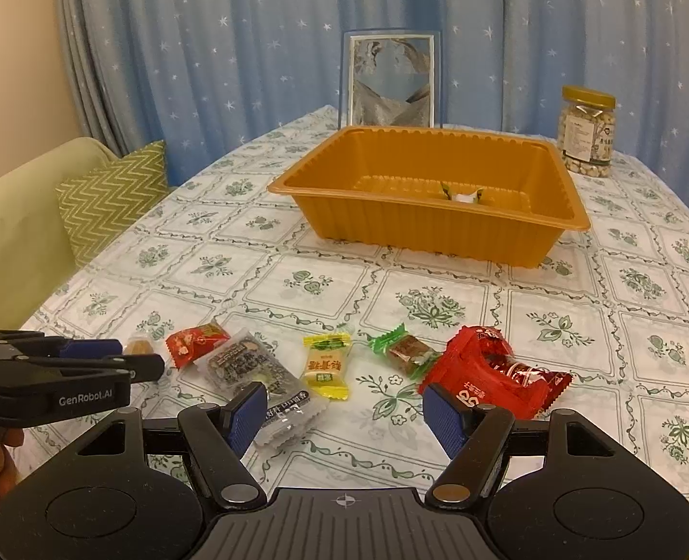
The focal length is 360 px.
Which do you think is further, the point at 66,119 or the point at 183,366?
the point at 66,119

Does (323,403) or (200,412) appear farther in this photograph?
(323,403)

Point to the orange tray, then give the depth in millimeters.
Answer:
[423, 230], 295 millimeters

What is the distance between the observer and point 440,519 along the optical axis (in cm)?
4.8

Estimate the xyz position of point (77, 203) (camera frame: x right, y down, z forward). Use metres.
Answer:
(-0.785, -0.241, 0.838)

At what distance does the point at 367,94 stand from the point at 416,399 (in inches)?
20.57

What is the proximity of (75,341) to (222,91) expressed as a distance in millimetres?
939

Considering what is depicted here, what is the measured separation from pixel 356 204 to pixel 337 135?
6.84 inches

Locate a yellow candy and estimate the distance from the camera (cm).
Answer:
(327, 365), 21.0 cm

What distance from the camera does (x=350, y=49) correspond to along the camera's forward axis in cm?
54.1

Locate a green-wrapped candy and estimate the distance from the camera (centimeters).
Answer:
[406, 353], 20.9 centimeters

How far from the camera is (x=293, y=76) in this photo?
0.840 meters

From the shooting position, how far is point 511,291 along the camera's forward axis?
266 mm

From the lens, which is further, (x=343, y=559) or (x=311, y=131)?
(x=311, y=131)

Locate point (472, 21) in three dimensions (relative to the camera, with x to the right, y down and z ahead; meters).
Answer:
(0.265, -0.547, 0.579)

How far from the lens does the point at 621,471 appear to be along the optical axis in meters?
0.050

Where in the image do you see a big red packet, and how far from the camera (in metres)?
(491, 374), 0.169 metres

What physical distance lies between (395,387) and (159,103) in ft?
4.077

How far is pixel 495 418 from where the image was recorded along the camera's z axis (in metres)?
0.082

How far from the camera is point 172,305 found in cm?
29.0

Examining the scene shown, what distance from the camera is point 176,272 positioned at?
1.090 feet
